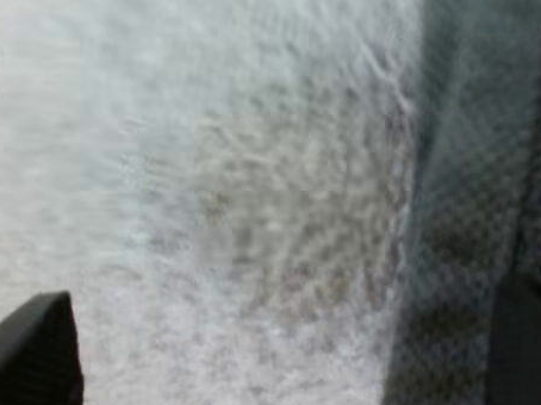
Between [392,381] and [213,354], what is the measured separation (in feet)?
0.138

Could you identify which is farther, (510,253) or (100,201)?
(100,201)

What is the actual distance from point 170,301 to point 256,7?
0.071m

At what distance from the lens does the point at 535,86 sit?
0.129 metres

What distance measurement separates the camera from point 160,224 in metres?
0.167

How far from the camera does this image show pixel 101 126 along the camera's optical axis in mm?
168

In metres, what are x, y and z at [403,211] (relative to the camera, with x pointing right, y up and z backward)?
(0.026, -0.002, -0.143)

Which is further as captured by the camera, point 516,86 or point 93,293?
point 93,293

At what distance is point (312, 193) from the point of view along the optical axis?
15.0cm

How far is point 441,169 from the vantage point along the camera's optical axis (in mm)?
138

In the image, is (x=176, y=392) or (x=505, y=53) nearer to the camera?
(x=505, y=53)

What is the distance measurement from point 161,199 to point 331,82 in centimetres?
4.9

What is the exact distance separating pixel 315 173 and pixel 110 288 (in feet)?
0.205

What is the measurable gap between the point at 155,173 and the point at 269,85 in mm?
35

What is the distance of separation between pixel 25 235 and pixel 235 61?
0.076m

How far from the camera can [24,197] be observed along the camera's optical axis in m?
0.183

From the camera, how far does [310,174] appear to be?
5.88 inches

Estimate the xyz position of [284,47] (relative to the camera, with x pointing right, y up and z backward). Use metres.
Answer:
(0.003, 0.031, -0.146)

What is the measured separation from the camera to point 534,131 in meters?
0.130

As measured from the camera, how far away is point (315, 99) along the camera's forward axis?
0.478 ft

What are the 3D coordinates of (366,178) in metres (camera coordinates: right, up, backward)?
(0.019, 0.005, -0.145)
